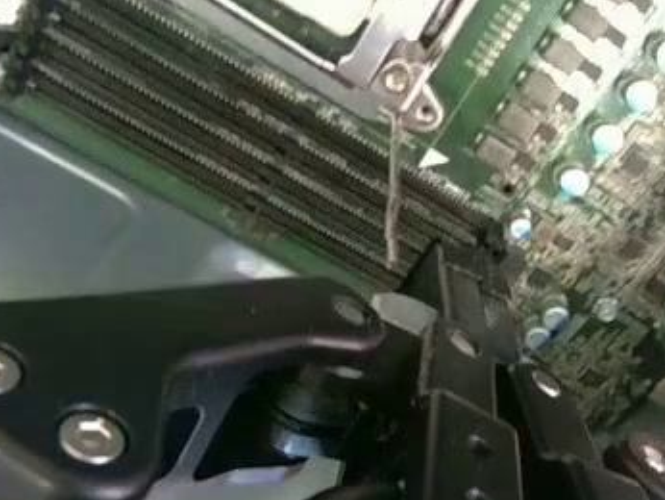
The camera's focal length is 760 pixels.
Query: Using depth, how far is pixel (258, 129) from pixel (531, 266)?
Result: 9.2 cm
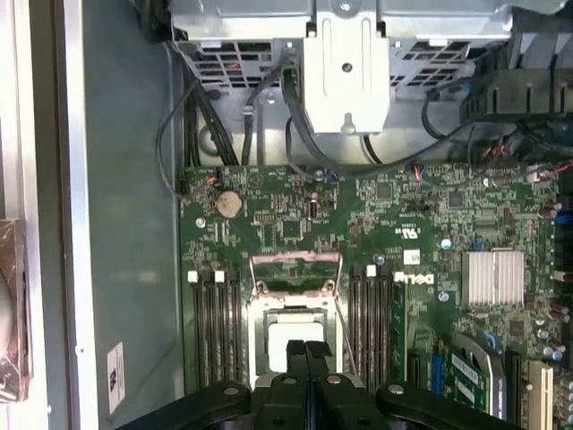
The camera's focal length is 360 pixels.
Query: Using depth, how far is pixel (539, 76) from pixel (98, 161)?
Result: 24.8 cm
